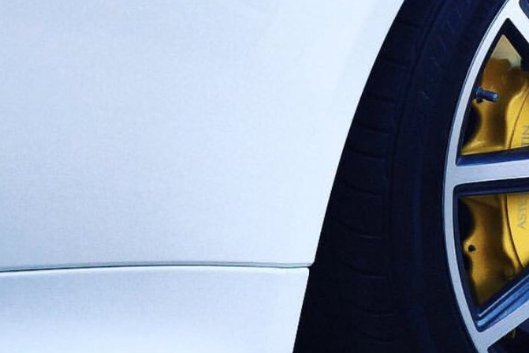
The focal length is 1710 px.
- So how far away from us is the yellow brake caliper in this picture? In m, please.
= 1.65
